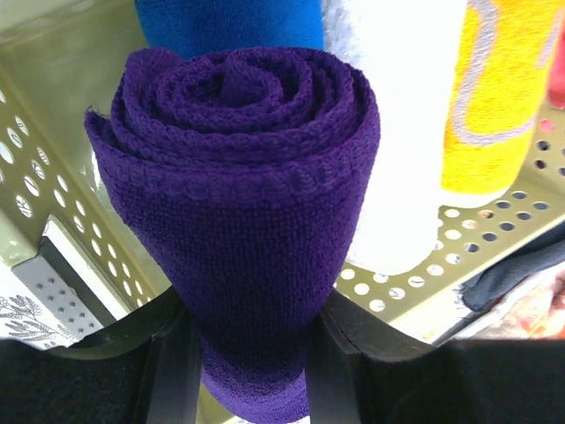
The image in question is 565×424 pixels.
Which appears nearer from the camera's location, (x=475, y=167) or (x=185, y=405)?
(x=185, y=405)

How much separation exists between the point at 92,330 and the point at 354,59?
0.158m

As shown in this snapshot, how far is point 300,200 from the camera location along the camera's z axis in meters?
0.067

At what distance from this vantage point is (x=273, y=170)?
64mm

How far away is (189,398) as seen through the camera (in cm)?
10.0

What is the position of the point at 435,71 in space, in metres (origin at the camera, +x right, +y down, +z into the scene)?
(0.071, -0.065, 0.179)

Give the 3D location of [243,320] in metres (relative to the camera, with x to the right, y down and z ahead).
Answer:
(-0.010, 0.026, 0.091)

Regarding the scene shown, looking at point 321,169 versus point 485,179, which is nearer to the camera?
point 321,169

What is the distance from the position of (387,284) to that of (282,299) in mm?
168

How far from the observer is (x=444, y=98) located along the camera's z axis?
0.618 ft

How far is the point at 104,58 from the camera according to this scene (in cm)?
16.9

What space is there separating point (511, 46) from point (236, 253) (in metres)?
0.188

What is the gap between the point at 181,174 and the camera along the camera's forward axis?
63 mm

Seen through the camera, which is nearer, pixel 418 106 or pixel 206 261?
pixel 206 261

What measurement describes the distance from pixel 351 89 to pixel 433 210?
0.528 ft

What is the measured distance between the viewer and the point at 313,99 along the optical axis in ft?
0.257

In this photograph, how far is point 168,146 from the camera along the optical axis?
0.066 m
